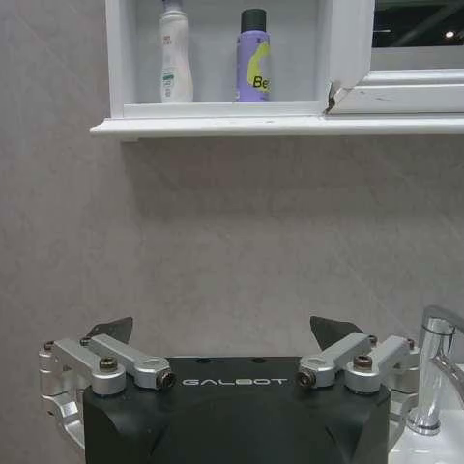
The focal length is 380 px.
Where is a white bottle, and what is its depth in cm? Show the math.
Position in the image: (173, 52)
Edge pixels: (162, 51), (189, 51)
Apparent span = 189 - 162 = 27 px
Real span ≈ 3.7 cm
Depth = focal length · real span / apparent span = 380 · 3.7 / 27 = 52.1 cm
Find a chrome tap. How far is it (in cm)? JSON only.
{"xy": [443, 372], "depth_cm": 51.3}
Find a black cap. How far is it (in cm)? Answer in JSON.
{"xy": [253, 20], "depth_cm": 49.6}
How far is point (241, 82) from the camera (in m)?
0.52
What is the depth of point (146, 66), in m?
0.58
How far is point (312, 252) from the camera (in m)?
0.62
